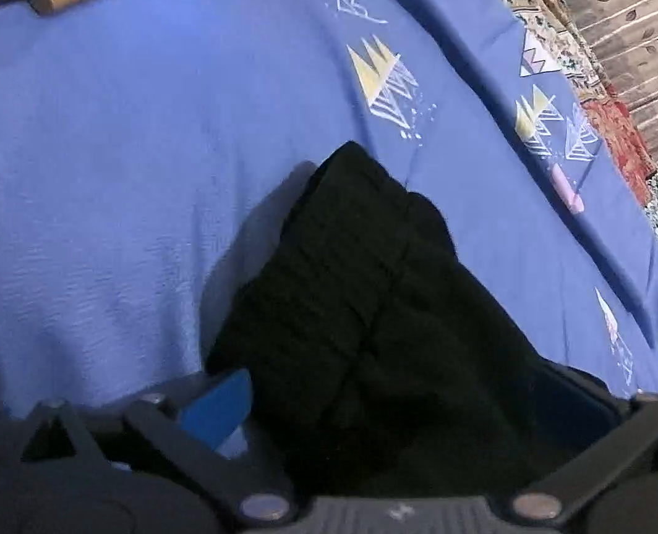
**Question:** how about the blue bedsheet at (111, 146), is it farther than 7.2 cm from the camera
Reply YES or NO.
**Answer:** YES.

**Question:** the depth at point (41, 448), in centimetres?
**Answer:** 7.6 cm.

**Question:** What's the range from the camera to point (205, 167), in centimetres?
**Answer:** 20.9 cm.

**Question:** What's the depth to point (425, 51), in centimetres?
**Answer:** 44.9 cm.

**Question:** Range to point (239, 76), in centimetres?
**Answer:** 24.5 cm.

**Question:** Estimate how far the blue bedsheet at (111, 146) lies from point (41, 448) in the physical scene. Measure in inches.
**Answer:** 5.4 in.

